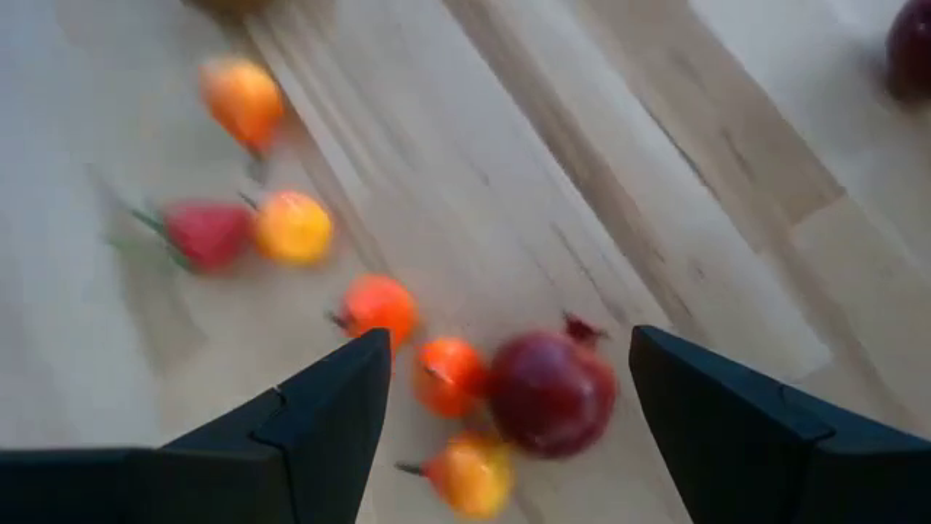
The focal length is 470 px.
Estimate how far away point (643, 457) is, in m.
0.190
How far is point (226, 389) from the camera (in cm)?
21.7
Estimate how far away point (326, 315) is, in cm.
21.5
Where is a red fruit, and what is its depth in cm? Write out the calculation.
Position in the image: (205, 227)
Opposite edges: (192, 200), (192, 270)
Apparent size = 270 − 200 = 70 px
True size ≈ 3.1 cm
Depth = focal length × true size ÷ apparent size = 470 × 3.1 ÷ 70 = 20.8 cm
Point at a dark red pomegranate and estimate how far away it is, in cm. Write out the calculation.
Position in the image: (550, 377)
Opposite edges: (530, 332), (580, 450)
Apparent size = √((580 − 530)² + (450 − 332)²) = 128 px
True size ≈ 4.4 cm
Depth = focal length × true size ÷ apparent size = 470 × 4.4 ÷ 128 = 16.2 cm
